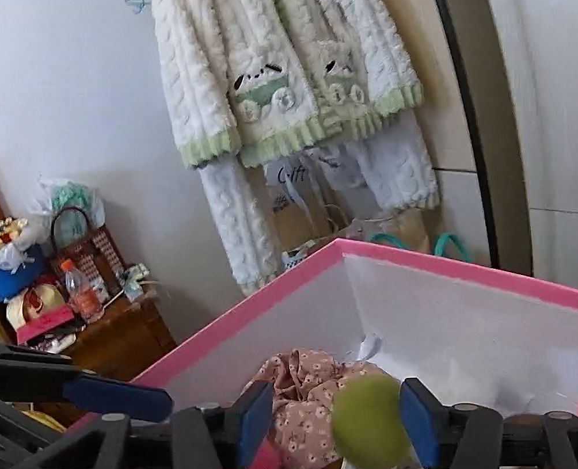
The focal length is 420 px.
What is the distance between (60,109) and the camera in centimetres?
118.3

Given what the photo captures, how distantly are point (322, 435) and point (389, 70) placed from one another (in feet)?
2.77

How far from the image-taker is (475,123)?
0.61m

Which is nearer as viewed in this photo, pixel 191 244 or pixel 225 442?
pixel 225 442

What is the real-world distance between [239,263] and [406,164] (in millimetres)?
493

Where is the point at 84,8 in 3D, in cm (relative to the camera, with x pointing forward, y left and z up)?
(113.8, 67.1, 74.6)

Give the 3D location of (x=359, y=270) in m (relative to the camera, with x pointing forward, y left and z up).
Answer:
(0.303, -0.050, -0.025)

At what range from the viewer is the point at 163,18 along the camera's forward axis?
0.77m

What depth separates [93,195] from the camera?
3.978 ft

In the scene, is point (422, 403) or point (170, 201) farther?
point (170, 201)

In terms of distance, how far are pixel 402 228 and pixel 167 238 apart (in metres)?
0.80

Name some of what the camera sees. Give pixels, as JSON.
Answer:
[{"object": "green soft ball", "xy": [371, 423]}]

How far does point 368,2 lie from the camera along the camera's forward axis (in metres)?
0.85

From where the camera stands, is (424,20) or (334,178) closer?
(424,20)

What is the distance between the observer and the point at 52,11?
3.566 feet

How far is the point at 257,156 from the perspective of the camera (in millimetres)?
876

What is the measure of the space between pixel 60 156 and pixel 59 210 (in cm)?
20.2

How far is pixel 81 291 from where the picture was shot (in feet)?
3.34
